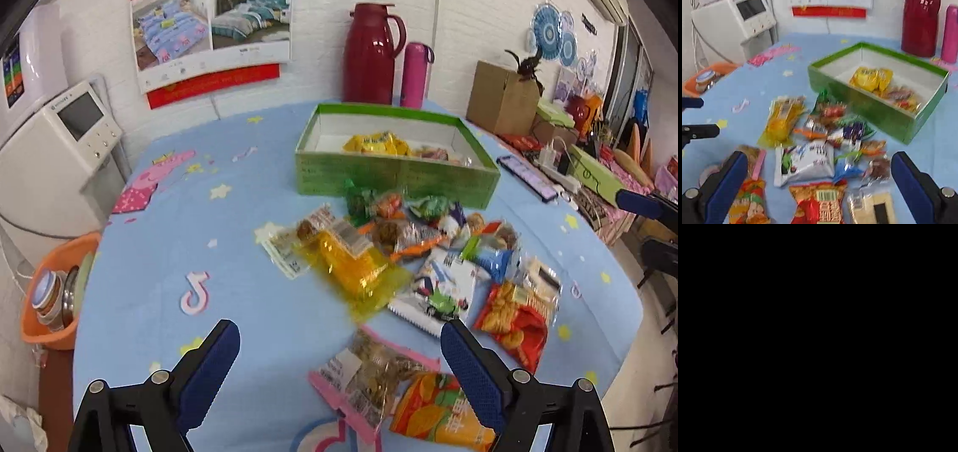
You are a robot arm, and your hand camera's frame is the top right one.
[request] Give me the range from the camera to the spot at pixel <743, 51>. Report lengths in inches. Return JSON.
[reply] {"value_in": 32.0}
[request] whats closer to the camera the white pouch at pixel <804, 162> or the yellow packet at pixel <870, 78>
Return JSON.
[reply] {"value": "white pouch"}
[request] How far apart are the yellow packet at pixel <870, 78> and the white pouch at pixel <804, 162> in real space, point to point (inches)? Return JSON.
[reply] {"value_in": 9.7}
